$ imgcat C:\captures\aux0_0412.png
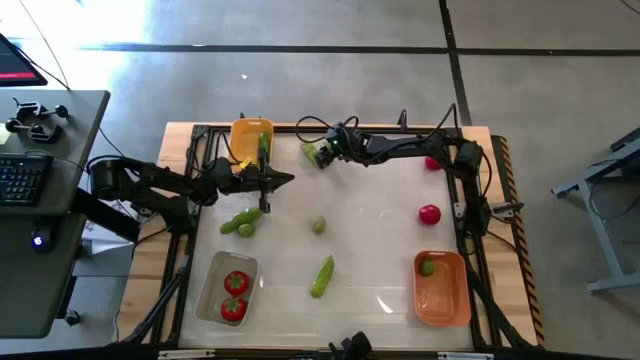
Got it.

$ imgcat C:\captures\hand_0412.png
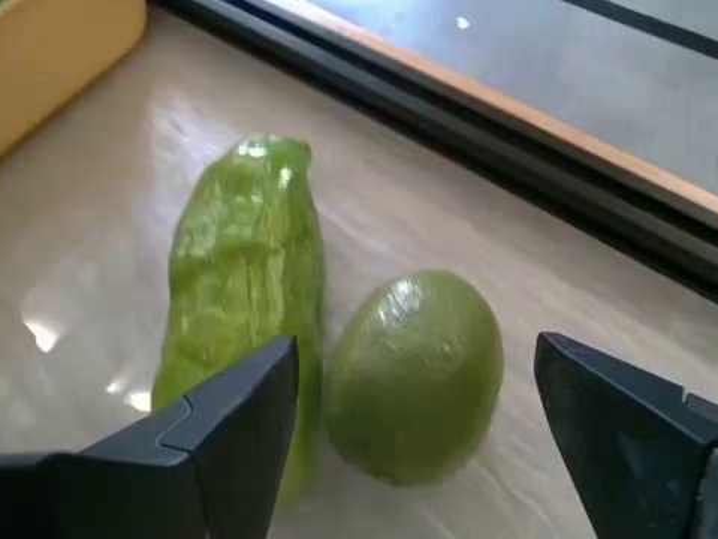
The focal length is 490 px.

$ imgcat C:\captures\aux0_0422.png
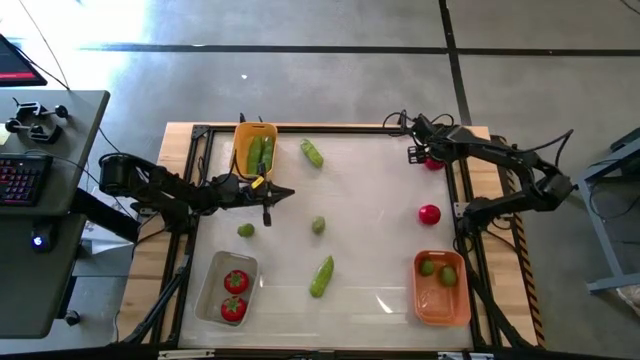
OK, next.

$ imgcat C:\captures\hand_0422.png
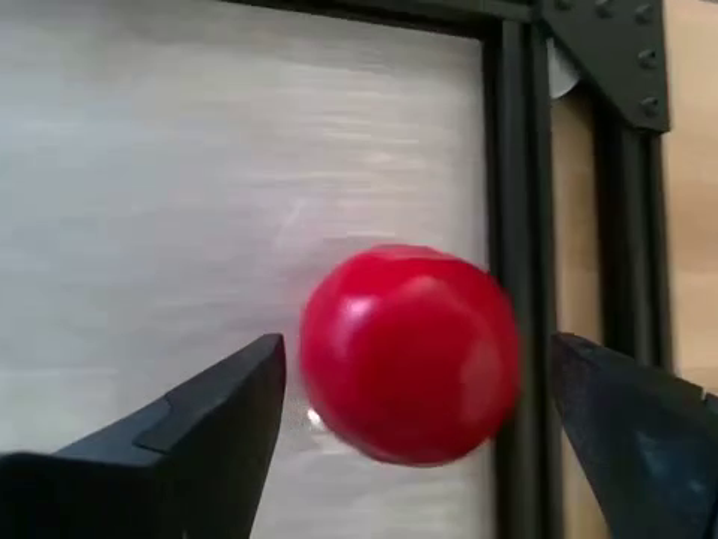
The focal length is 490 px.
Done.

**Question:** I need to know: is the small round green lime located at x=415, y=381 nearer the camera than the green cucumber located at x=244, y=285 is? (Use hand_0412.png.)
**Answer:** Yes

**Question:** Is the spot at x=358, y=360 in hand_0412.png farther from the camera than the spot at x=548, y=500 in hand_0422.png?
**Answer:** No

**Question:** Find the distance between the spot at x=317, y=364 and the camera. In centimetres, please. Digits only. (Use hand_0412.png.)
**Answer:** 14.6

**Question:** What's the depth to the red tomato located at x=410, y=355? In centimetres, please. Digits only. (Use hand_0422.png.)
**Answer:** 13.0

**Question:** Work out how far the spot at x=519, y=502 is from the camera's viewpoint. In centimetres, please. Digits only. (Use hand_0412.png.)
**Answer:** 14.2

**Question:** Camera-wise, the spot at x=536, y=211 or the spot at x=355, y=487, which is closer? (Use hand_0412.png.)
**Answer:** spot at x=355, y=487

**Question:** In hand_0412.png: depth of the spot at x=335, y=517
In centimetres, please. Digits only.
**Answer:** 14.5

